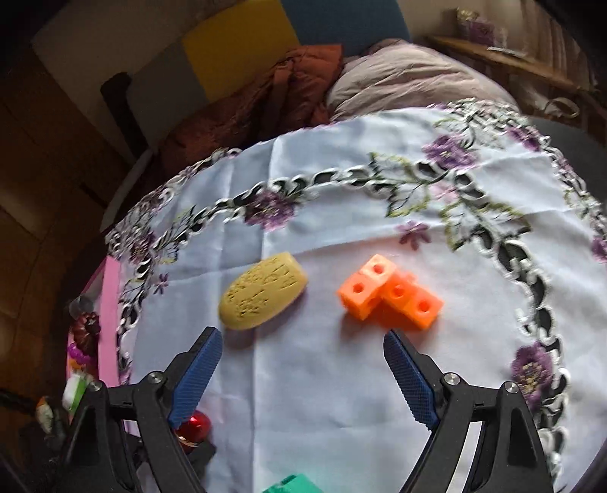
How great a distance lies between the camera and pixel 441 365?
121 mm

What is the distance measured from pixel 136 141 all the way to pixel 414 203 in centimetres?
122.9

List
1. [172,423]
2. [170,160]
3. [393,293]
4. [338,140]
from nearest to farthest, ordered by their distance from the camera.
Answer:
[172,423]
[393,293]
[338,140]
[170,160]

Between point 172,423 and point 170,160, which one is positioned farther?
point 170,160

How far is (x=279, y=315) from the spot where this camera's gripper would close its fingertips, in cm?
5.1

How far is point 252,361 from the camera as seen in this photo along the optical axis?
164 mm

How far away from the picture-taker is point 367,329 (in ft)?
0.496

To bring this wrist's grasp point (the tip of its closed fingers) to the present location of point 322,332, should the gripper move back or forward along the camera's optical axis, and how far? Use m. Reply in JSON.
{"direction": "forward", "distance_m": 0.031}

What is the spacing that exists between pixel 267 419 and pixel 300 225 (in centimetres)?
16.5

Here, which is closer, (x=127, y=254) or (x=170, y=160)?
(x=127, y=254)

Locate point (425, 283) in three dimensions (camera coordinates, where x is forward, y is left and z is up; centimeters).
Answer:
(15.2, -8.9, -1.3)

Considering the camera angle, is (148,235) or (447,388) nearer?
(447,388)

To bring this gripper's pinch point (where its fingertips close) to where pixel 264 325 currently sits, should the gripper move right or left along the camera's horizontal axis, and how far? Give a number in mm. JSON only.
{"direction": "left", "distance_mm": 31}

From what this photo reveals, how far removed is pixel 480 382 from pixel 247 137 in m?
0.599

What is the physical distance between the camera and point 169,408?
5.7 centimetres

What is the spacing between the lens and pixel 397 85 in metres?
0.312

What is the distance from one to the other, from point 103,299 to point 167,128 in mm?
831

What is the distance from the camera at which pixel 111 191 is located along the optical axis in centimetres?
97.8

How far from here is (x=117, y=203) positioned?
0.638 m

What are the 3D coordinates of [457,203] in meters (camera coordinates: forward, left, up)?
(0.168, -0.138, 0.055)

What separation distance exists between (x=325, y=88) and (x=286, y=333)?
51.6 centimetres

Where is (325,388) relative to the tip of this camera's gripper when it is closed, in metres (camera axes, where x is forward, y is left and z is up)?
(0.010, -0.014, -0.046)

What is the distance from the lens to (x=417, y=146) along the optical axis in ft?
0.702

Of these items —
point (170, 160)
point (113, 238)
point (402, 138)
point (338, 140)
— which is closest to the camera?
point (402, 138)

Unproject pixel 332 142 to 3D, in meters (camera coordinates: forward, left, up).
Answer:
(0.263, -0.038, 0.155)

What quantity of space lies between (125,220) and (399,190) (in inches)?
18.53

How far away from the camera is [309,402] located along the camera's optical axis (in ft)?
0.451
